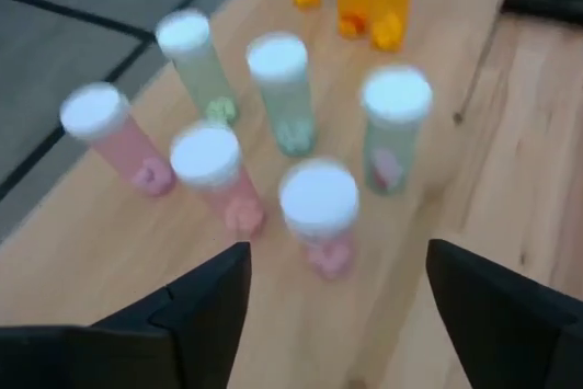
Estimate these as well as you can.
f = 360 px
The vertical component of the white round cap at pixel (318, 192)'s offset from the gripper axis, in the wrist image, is 1.5 centimetres up.
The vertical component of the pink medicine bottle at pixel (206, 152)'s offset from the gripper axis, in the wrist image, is 2.5 centimetres up.
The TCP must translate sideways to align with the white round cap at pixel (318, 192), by 0.6 centimetres to the left.
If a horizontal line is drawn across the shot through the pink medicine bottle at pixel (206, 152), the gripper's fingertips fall below it.
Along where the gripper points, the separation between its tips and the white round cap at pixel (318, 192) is 1.7 centimetres.
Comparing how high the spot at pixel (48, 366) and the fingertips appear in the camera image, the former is lower.
